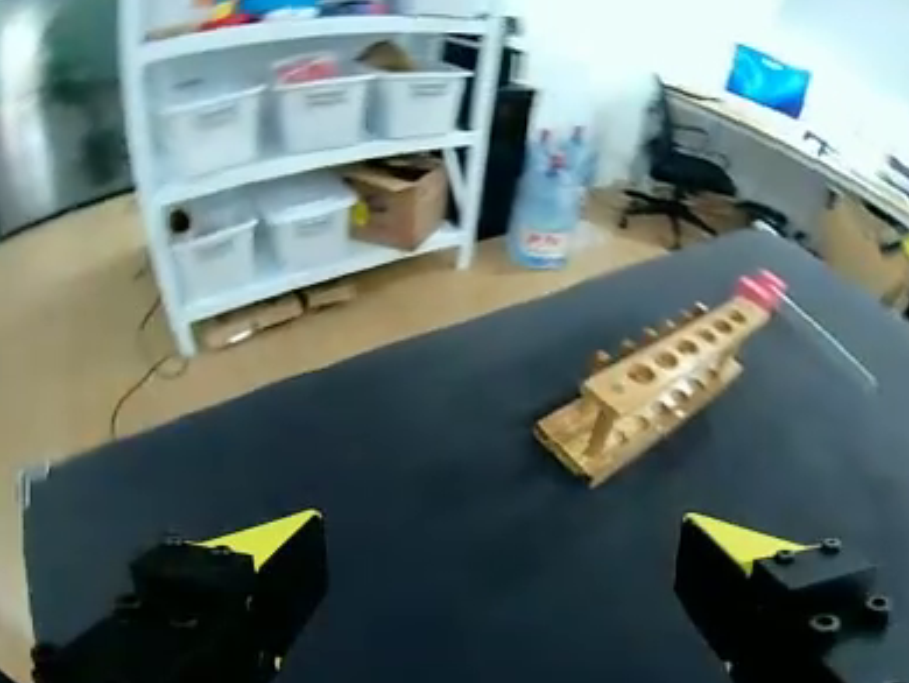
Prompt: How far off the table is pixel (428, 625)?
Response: 0.000 m

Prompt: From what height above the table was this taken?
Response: 0.301 m

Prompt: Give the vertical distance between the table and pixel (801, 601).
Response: 0.239 m

